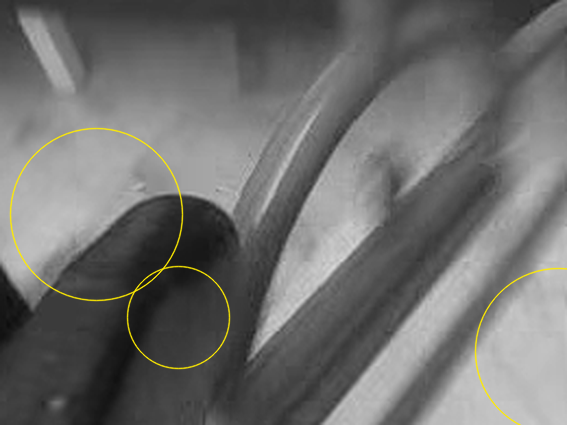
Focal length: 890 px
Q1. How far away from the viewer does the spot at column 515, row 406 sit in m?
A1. 0.931 m

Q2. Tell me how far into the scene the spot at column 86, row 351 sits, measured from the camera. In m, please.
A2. 0.070 m

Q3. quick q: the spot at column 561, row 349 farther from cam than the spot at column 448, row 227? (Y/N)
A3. Y

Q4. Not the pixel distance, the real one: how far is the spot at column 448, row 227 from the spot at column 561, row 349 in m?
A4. 0.832 m

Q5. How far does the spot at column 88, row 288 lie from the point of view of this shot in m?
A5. 0.079 m

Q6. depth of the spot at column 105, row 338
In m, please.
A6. 0.072 m

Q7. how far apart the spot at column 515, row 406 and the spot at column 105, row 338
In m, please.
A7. 0.919 m

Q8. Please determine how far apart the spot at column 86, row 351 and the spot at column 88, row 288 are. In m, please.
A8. 0.010 m

